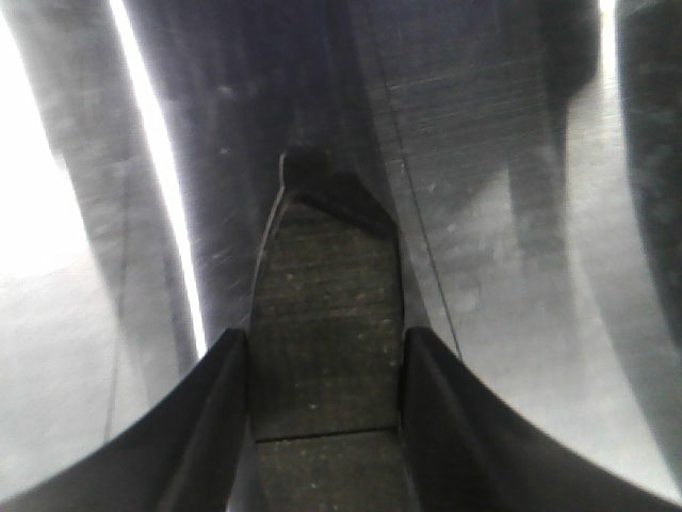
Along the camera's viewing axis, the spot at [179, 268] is 8.2 inches out.
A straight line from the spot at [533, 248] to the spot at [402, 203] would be 2.3 inches long.
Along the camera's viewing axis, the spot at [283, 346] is 4.3 inches out.
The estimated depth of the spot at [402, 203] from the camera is 8.2 inches.
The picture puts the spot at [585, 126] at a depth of 8.0 inches.
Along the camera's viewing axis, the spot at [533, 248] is 8.4 inches out.
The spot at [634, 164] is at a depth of 8.2 inches.
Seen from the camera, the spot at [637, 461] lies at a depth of 9.6 inches.
